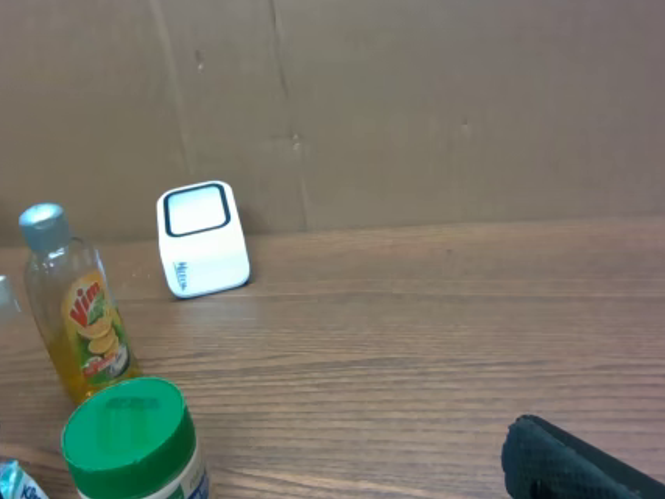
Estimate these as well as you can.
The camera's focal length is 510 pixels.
depth diff the spot at pixel [94, 164] - the spot at pixel [383, 323]	217 mm
depth diff the spot at pixel [267, 325] - the spot at pixel [379, 401]	104 mm
depth diff the spot at pixel [662, 251] - the spot at pixel [38, 247]	179 mm
real distance the spot at pixel [38, 247] to the spot at pixel [267, 325]	213 mm
the spot at pixel [56, 99] depth (from camera)	636 mm
Euclidean distance the spot at pixel [379, 401] to the spot at pixel [56, 99]	576 mm
range the spot at pixel [662, 251] to the spot at pixel [94, 164]	666 mm
